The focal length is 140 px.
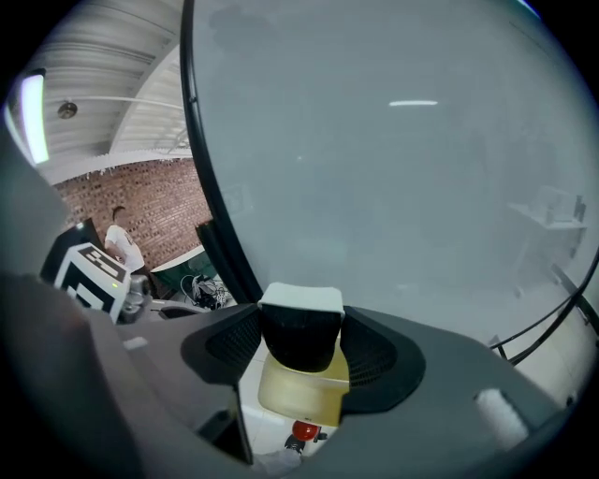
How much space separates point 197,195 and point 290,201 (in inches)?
143.82

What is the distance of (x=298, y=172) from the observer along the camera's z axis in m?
0.085

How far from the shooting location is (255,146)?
8.3cm

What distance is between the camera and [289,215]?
0.100 meters

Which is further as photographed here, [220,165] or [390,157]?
[220,165]

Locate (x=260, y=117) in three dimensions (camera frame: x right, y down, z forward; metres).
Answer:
(-0.026, -0.077, 0.074)

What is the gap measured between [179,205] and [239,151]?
334.5 cm

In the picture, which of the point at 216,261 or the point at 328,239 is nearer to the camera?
the point at 328,239

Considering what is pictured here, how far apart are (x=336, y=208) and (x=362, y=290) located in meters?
0.078

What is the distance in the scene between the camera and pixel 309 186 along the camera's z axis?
0.087m

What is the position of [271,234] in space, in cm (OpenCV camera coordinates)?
(-2.3, -0.2, 11.2)

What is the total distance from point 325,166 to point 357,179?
0.067 ft

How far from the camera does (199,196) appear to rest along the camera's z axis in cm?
279.5

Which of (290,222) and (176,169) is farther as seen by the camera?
(176,169)

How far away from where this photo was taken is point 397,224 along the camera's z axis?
81 mm

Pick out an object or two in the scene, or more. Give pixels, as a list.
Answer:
- eraser (299, 328)
- pale yellow whiteboard box (298, 396)
- small red knob (301, 431)

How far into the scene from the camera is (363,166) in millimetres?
73

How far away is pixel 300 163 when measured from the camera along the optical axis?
82 mm
